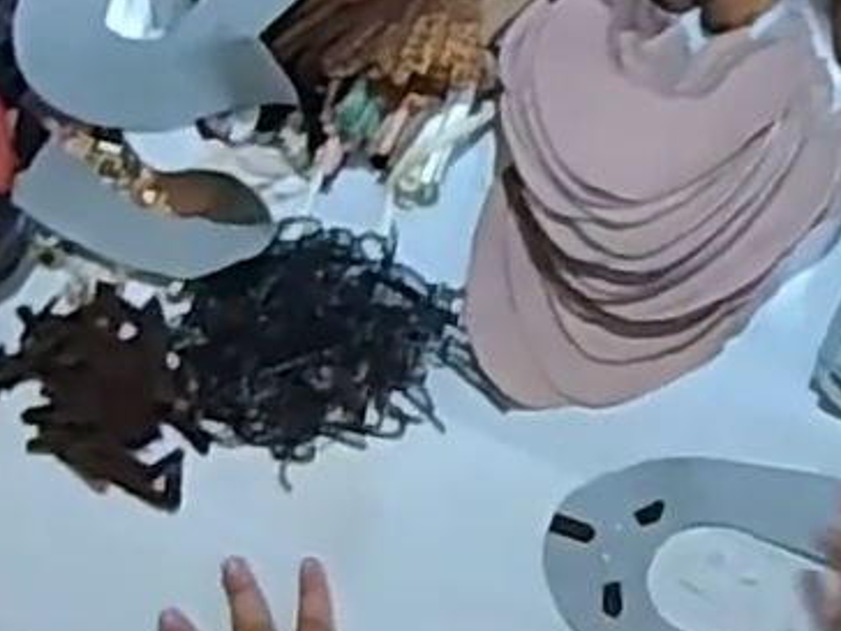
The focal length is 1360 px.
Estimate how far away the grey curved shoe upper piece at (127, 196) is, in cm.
85.4
